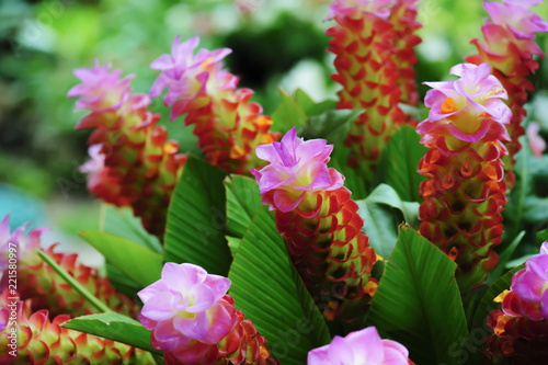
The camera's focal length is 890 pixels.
> the camera and the green leaf at <275, 294> less than 50 inches apart?
1. Yes
2. No
1
> Estimate the camera's range to the pink petal at <193, 326>.
1. 12.2 inches
2. 7.0 inches
3. 4.0 inches
4. 21.3 inches
4
> Give me the depth of the red and green cone at <465, 171>.
1. 43.9 inches
2. 24.4 inches
2
> Is the spot at pixel <492, 128> further back in the scene than the pink flower at <360, 351>?
1. Yes
2. No
1
> Okay, the spot at pixel <345, 99> versus the spot at pixel <346, 236>: which one's closer to the camera?
1. the spot at pixel <345, 99>
2. the spot at pixel <346, 236>
2
> How far does the pink petal at <193, 326> sit from the pink flower cluster at <187, 312>?
0.4 inches
> Which object, the pink flower cluster at <187, 312> or the spot at pixel <143, 186>, has more distance to the camera?
1. the spot at pixel <143, 186>
2. the pink flower cluster at <187, 312>
1
